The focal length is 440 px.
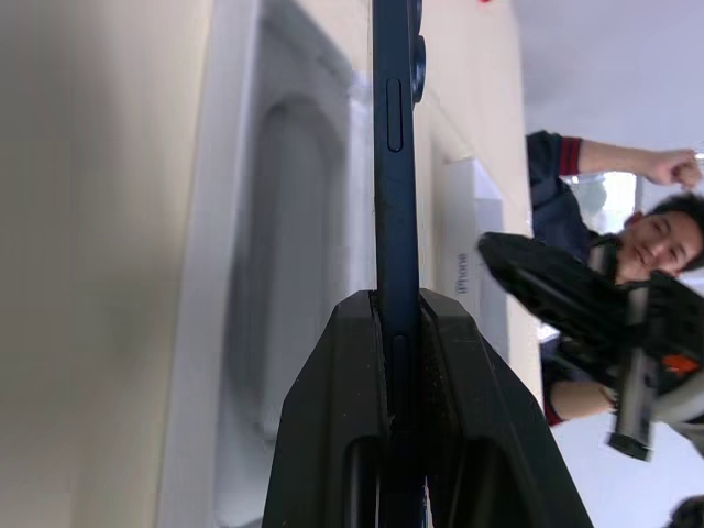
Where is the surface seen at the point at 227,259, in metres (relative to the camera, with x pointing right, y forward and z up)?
(-0.042, 0.145, 0.002)

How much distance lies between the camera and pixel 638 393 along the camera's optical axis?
6.80 inches

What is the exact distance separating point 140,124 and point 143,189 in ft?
0.065

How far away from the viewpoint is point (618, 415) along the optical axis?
0.572 ft

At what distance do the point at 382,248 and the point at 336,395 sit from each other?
0.111ft

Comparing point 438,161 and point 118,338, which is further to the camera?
point 438,161

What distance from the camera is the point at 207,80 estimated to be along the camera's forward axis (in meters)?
0.149

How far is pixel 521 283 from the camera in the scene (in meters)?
0.192

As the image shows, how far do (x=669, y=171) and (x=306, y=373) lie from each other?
1.141 m

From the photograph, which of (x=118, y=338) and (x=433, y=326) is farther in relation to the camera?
(x=118, y=338)

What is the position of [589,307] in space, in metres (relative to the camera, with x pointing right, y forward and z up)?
(0.104, 0.188, -0.019)

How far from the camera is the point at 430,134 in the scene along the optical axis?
349 millimetres

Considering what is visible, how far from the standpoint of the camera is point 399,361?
0.079 metres

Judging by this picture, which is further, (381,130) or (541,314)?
(541,314)

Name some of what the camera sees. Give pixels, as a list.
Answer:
- person [650,231]

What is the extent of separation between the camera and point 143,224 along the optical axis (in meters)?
0.125

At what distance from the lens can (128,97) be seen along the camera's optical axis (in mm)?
125

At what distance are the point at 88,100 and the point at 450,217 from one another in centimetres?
27.6
